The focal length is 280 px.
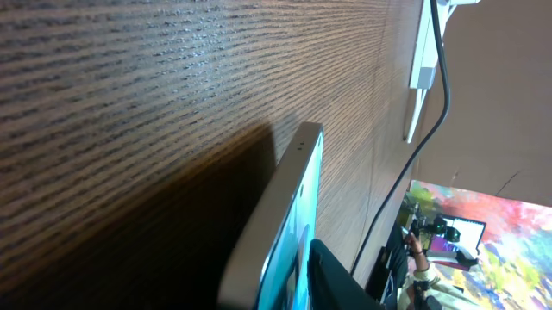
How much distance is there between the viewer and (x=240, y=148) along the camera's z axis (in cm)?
8.8

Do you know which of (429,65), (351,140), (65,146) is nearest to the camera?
(65,146)

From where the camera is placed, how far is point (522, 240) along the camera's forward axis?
1.985 m

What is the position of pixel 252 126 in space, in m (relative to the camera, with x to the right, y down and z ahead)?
(-0.008, -0.010, 0.090)

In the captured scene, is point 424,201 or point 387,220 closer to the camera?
point 387,220

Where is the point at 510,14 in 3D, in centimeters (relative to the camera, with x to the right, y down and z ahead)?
(49.9, -30.3, 59.1)

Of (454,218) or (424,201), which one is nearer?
(454,218)

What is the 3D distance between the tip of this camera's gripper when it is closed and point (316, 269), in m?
0.023

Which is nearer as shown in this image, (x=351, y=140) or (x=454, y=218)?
(x=351, y=140)

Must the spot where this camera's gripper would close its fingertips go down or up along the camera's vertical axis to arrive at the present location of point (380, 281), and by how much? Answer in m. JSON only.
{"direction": "down", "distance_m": 0.197}

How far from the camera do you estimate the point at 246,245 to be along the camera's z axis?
0.056 metres

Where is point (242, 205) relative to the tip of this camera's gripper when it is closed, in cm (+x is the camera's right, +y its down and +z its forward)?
(-1.1, -1.7, 0.1)

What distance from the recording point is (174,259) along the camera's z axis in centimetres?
7.4

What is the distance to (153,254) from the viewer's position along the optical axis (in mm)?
67

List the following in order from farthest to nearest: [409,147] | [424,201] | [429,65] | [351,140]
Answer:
[424,201] > [409,147] > [429,65] > [351,140]

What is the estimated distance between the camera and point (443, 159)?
79.6 cm

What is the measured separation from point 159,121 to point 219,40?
2.6 centimetres

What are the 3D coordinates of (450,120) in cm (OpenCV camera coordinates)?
(46.5, -9.3, 74.2)

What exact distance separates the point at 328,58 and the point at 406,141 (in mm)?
378

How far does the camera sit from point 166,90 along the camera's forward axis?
0.061 meters

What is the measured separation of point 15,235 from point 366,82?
194 millimetres

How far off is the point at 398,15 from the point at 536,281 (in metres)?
2.740

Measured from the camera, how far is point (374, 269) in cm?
52.1

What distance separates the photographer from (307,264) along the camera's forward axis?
0.312 ft

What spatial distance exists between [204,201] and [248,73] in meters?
0.040

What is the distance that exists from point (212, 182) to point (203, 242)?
18 mm

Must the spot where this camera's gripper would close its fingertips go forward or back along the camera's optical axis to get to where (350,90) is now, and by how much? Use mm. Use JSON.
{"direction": "forward", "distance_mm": 73}
